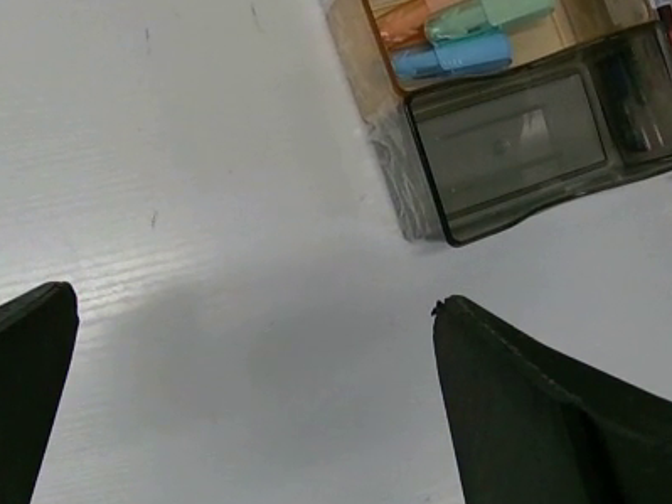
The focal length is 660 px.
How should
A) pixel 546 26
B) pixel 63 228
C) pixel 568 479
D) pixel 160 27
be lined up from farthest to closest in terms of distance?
pixel 546 26
pixel 160 27
pixel 63 228
pixel 568 479

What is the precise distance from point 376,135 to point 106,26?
165mm

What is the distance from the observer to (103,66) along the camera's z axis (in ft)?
1.171

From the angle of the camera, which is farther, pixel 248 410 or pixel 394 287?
pixel 394 287

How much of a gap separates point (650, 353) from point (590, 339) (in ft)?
0.140

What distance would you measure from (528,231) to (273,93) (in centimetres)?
17.5

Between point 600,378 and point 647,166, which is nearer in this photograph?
point 600,378

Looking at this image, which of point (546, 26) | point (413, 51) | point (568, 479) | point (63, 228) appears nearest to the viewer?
point (568, 479)

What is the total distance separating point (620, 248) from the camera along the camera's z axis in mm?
430

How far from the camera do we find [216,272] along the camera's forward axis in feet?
1.193

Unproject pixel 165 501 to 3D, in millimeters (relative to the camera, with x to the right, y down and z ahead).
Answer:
(-90, 132, 347)

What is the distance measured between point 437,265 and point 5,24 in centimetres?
28.0

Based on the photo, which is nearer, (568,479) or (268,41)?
(568,479)

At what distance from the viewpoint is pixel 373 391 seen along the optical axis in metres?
0.381

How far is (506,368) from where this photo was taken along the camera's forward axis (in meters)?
0.104

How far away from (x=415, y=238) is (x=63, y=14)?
0.238 meters

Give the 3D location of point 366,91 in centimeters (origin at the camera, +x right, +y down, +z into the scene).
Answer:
(1.6, -8.9, 36.9)

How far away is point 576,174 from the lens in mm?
426

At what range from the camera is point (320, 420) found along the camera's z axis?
0.372 meters

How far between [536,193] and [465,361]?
31.2 cm

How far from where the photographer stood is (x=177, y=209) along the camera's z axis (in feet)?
1.184

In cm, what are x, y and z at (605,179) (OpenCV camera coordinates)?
(16.7, -4.6, 42.6)

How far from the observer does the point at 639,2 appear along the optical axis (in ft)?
1.238
